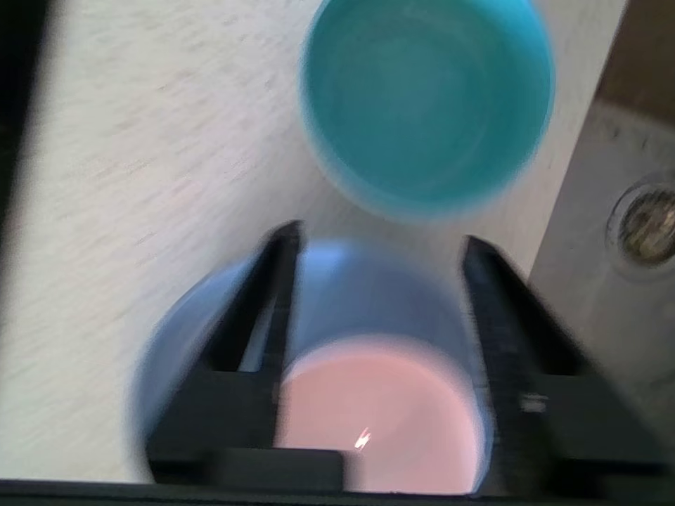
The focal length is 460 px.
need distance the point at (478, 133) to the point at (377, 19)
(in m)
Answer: 0.083 meters
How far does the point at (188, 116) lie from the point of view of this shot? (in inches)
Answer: 9.7 inches
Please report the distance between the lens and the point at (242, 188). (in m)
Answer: 0.254 meters
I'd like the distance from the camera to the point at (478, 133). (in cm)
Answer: 25.7 centimeters
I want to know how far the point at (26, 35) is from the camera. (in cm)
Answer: 23.4 centimeters
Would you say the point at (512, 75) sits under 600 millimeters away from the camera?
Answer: Yes
